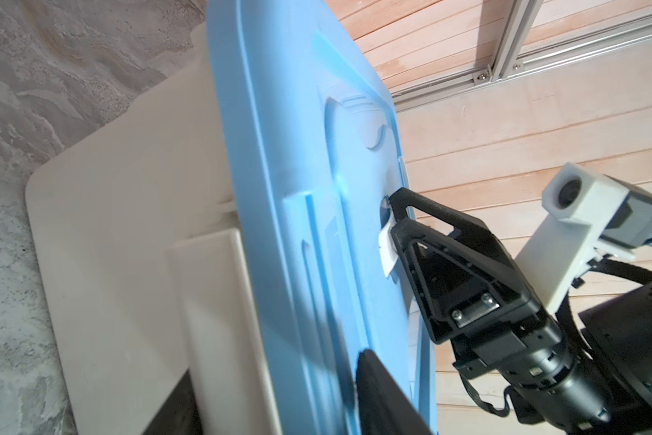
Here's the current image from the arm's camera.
Going by the hand-eye camera, the hand must shift toward the blue lid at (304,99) up.
The camera depth at the blue lid is nine centimetres.
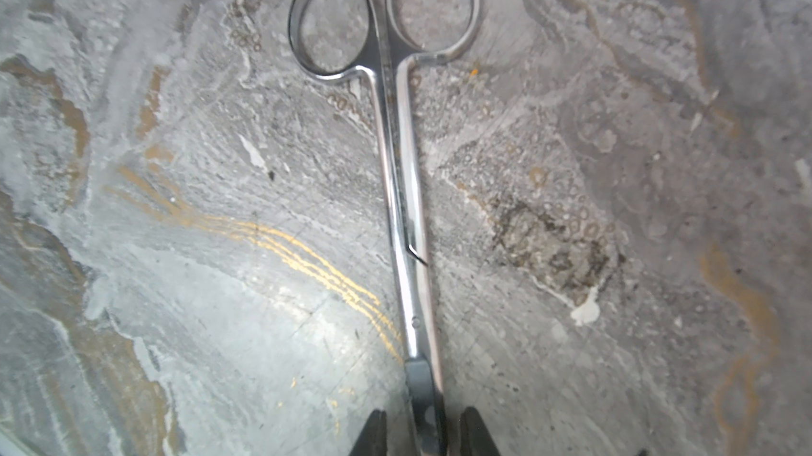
Going by the hand-eye camera, the hand must shift toward the scissors up.
The camera depth at the scissors is ten centimetres.
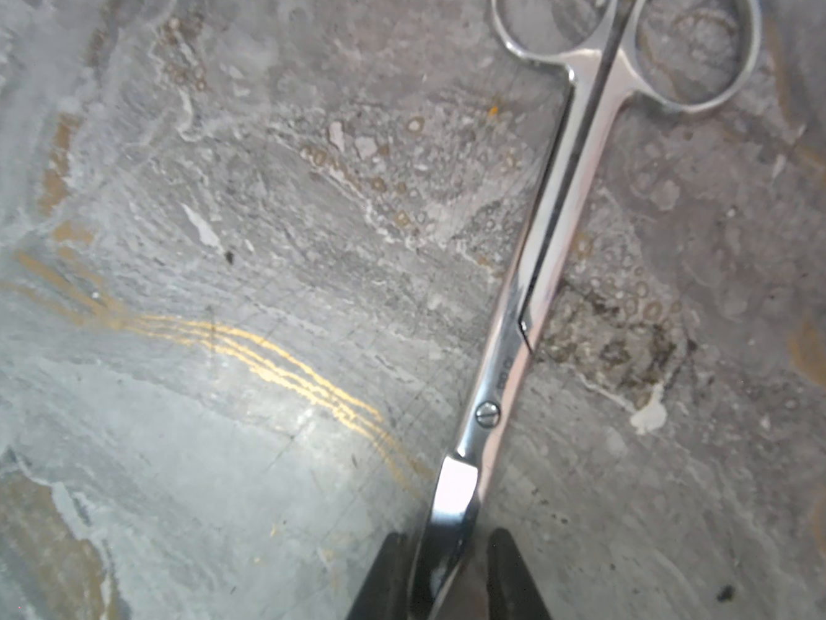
Going by the hand-eye camera, the hand must shift toward the small steel scissors up.
The camera depth at the small steel scissors is nine centimetres.
